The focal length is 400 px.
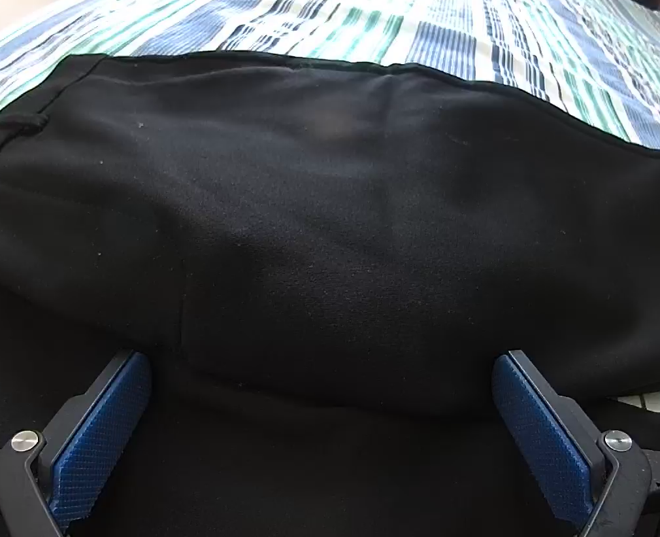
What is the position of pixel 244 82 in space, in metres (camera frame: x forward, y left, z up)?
(0.199, 0.046, 0.100)

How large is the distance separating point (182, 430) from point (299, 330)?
45 mm

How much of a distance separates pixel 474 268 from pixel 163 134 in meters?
0.132

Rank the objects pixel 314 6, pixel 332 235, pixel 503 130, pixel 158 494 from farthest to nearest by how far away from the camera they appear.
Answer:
pixel 314 6
pixel 503 130
pixel 332 235
pixel 158 494

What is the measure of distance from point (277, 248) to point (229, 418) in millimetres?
50

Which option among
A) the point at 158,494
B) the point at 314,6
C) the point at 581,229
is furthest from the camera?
the point at 314,6

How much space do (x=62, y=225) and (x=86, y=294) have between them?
0.029 meters

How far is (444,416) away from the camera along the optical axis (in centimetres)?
10.8

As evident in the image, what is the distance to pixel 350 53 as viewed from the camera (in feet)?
0.836

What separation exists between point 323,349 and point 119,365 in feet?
0.182

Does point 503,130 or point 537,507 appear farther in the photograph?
point 503,130

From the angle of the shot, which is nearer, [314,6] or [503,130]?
[503,130]

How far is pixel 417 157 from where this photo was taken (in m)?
0.161

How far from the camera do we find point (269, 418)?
10.7cm

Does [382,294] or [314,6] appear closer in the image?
[382,294]

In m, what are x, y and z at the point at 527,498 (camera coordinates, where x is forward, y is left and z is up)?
(0.096, -0.059, -0.069)

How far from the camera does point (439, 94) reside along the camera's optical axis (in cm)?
20.0

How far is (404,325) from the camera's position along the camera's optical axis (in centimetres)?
10.9

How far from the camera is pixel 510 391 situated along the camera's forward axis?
0.329 feet

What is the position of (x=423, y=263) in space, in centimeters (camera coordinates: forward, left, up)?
(12.1, -2.8, 0.1)

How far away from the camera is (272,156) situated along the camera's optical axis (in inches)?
5.92

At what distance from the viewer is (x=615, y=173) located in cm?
18.6

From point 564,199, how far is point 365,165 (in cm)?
9.6
